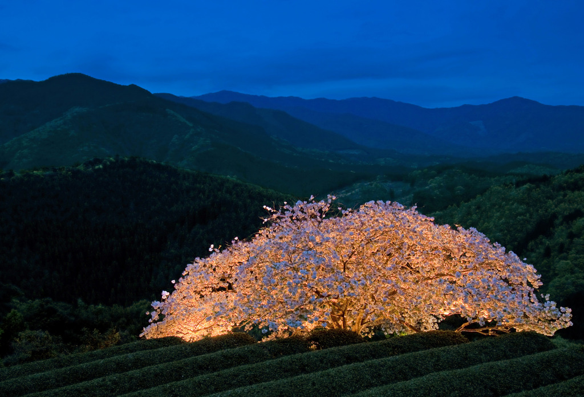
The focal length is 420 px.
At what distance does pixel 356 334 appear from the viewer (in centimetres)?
1442

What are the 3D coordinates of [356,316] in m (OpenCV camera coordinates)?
(2.50, 4.58, 16.27)

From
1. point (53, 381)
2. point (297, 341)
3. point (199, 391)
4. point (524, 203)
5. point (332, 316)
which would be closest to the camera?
point (199, 391)

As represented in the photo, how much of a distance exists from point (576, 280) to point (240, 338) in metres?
32.6

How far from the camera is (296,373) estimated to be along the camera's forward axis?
34.4 feet

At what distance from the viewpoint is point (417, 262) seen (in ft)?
50.2

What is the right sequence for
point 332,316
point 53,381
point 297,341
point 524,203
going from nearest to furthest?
point 53,381 < point 297,341 < point 332,316 < point 524,203

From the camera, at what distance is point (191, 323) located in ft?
56.2

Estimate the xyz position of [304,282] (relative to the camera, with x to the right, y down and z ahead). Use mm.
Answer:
(422, 2775, 13844)

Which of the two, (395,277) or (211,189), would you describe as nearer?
(395,277)

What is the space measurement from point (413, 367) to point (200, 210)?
174ft

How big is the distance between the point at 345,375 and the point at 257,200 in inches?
2276

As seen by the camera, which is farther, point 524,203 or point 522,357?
point 524,203

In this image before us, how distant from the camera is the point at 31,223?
51281 millimetres

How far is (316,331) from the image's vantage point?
14.2m

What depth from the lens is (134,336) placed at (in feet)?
88.0

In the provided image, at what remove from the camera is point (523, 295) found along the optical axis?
16.5 metres

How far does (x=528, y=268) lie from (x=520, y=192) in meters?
53.3

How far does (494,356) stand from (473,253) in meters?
4.95

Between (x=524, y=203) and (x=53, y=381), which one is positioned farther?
(x=524, y=203)

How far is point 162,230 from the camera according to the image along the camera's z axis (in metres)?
55.6

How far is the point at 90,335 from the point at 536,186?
62407 mm

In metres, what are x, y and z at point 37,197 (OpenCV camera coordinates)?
(-34.19, -0.15, 56.66)
